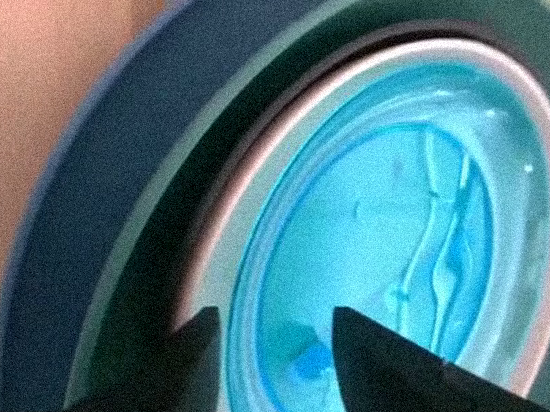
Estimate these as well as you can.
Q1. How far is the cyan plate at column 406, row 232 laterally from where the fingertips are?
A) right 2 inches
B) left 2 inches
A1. A

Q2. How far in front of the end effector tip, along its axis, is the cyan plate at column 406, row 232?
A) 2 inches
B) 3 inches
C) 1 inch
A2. A

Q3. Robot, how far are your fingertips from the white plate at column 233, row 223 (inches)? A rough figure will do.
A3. 1 inch

